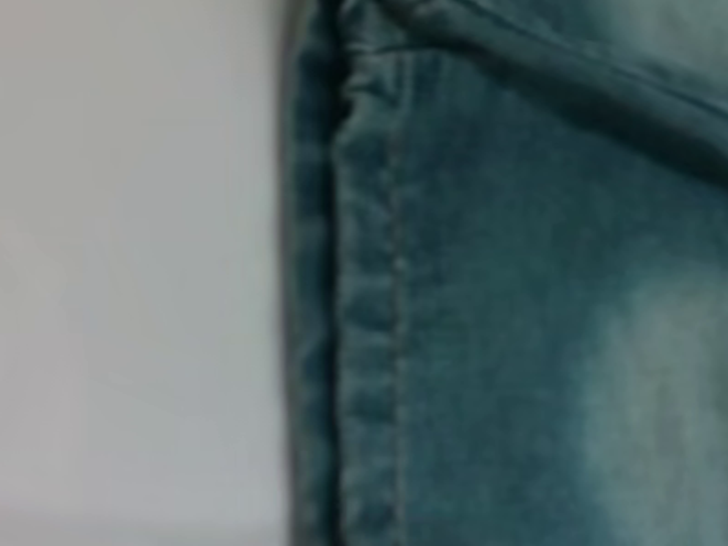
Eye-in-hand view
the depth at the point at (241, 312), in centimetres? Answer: Close to 19.2 cm.
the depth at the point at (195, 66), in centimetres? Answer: Close to 19.3 cm.
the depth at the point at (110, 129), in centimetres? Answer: Close to 17.9 cm.
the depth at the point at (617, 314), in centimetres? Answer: Close to 26.9 cm.
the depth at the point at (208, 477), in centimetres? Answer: Close to 18.2 cm.
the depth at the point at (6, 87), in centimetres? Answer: Close to 16.8 cm.
